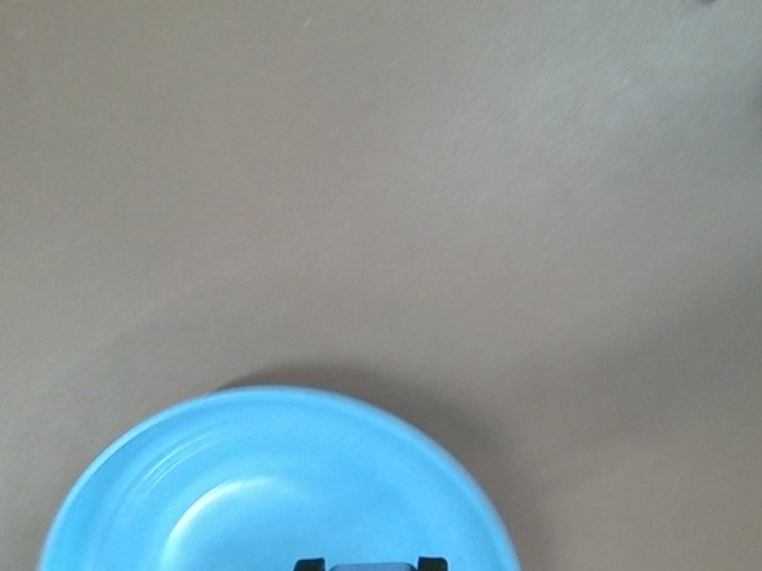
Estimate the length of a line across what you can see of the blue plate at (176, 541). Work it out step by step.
Real size ≈ 17.9 cm
Edge pixels: (45, 545), (494, 512)
Apparent size = √((494 - 45)² + (545 - 512)²) = 450 px
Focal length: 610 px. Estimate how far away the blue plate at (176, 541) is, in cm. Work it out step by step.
Distance = focal length · real size / apparent size = 610 · 17.9 / 450 = 24.3 cm
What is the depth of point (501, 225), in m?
0.248
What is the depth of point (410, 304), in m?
0.253
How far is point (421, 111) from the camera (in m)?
0.243
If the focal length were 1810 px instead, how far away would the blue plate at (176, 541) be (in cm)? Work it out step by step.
Distance = focal length · real size / apparent size = 1810 · 17.9 / 450 = 72.0 cm
